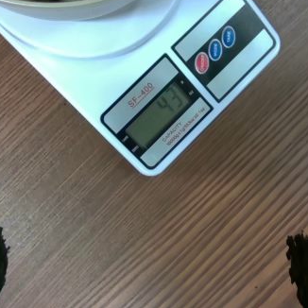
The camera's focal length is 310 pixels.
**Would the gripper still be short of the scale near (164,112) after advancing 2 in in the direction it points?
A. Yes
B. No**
A

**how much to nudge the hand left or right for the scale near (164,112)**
right by 0.3 in

